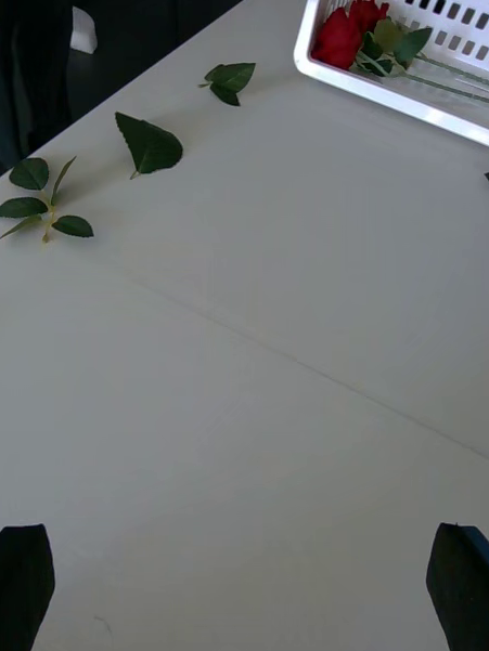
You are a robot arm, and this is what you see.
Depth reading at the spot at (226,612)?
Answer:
Around 28.5 centimetres
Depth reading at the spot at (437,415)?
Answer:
Around 38.4 centimetres
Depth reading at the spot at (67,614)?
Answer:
Around 27.3 centimetres
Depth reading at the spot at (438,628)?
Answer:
Around 29.7 centimetres
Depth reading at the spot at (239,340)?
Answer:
Around 39.9 centimetres
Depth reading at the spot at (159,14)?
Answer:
Around 223.0 centimetres
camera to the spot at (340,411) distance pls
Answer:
Around 37.4 centimetres
